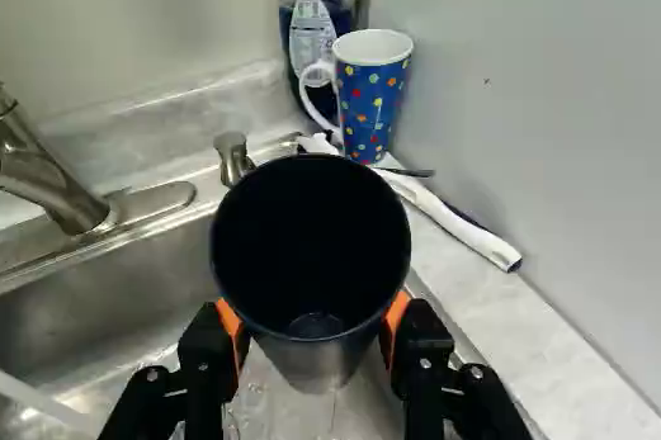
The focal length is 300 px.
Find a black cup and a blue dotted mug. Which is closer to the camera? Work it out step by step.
Black cup: pixel (308, 246), depth ≈ 18.4 cm
Blue dotted mug: pixel (368, 74), depth ≈ 32.0 cm
Compare the depths: 18.4 < 32.0
Closer to the camera: black cup
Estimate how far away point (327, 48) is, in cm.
37.1
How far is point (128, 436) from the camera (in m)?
0.097
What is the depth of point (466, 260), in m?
0.327
